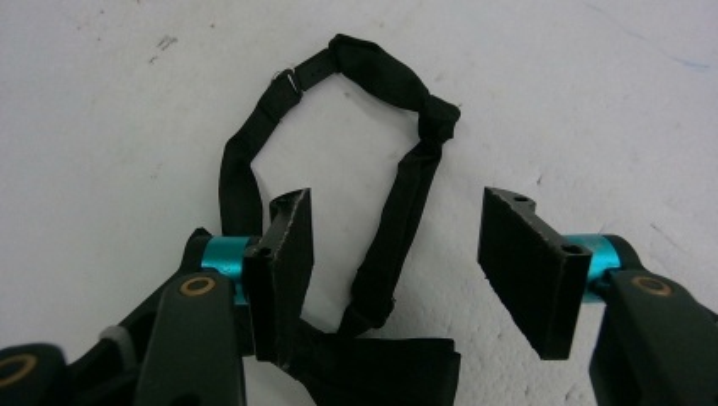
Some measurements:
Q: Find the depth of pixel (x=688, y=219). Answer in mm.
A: 136 millimetres
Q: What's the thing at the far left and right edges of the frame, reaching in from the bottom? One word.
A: Gripper
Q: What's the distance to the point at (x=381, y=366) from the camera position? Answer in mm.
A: 108 millimetres
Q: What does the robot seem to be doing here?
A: It looks like it's about to grasp the black fabric item lying on the white surface.
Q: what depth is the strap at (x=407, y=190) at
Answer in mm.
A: 133 millimetres
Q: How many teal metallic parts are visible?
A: There are two teal metallic parts.
